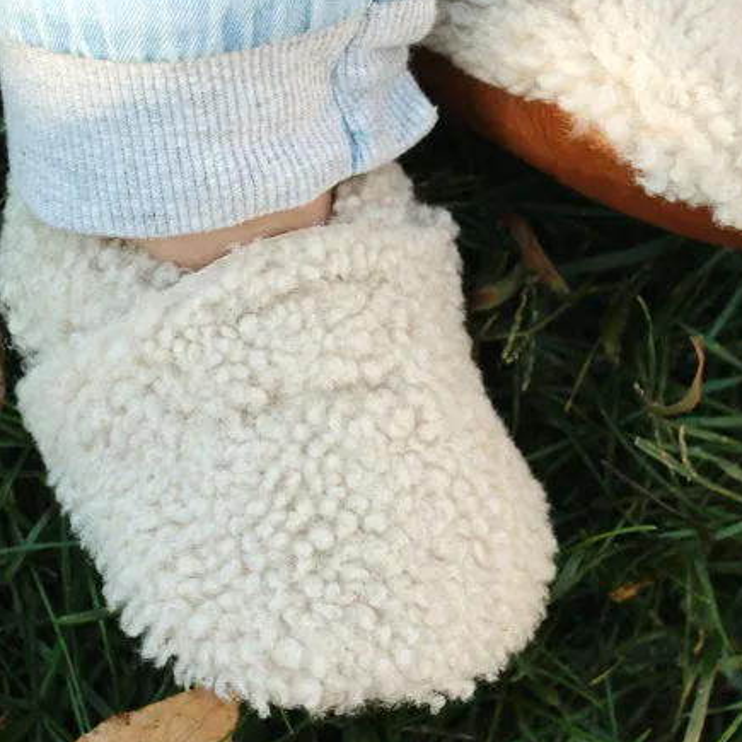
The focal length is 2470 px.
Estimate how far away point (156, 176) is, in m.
0.412
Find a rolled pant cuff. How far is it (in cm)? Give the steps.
Pixel: (210, 127)
Edges: (9, 159), (418, 91)
Span in the image = sqrt((418 - 9)**2 + (159 - 91)**2) = 415 px
Real span ~ 7.0 cm
Distance = focal length * real span / span in the image = 2470 * 7.0 / 415 = 41.7 cm
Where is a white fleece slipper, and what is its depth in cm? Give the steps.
Pixel: (284, 452)
Edges: (14, 203), (505, 660)
Span in the image = sqrt((505 - 14)**2 + (660 - 203)**2) = 671 px
Real span ~ 11.6 cm
Distance = focal length * real span / span in the image = 2470 * 11.6 / 671 = 42.7 cm
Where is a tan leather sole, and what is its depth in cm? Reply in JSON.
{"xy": [567, 154], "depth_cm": 44.4}
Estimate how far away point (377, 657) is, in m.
0.424
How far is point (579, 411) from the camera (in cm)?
49.5
